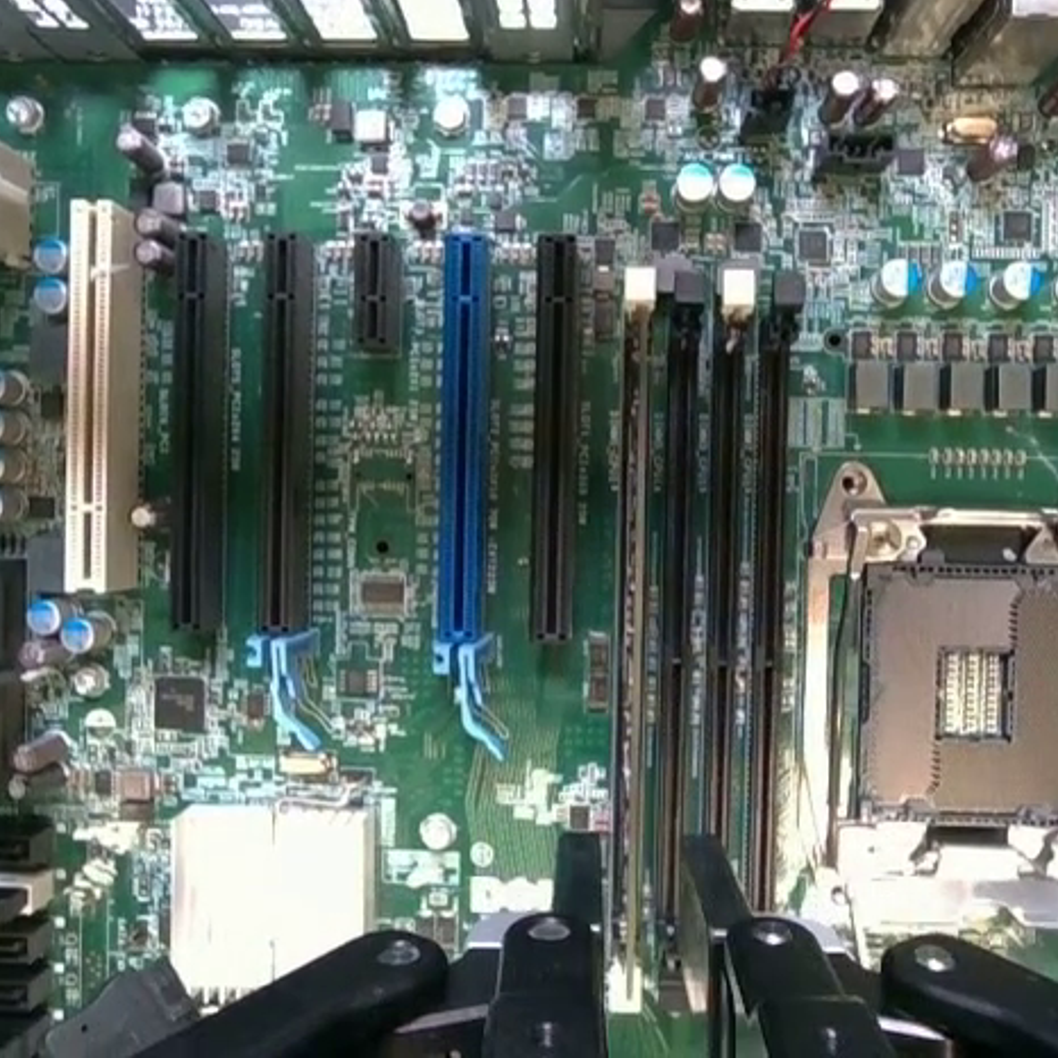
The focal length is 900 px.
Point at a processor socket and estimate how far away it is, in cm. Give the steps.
Location: (970, 682)
Edge pixels: (968, 823), (975, 569)
Size in pixels = √((975 − 968)² + (823 − 569)²) = 254 px
Actual size ≈ 5.8 cm
Distance from the camera = focal length × actual size / size in pixels = 900 × 5.8 / 254 = 20.6 cm
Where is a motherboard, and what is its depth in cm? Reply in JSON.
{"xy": [366, 559], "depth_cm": 20.8}
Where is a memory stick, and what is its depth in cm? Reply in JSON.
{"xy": [636, 602], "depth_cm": 20.3}
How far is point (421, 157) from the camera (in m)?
0.21
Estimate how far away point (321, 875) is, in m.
0.20
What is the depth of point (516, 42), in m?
0.20
